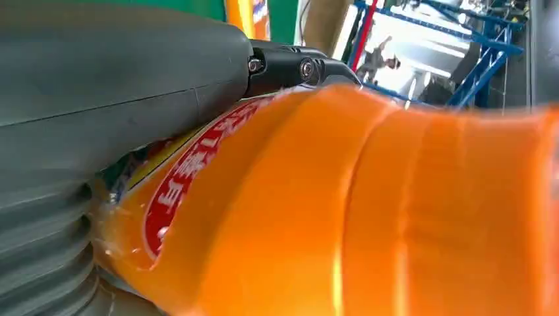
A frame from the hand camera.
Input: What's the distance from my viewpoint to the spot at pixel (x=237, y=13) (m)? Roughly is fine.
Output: approximately 0.47 m
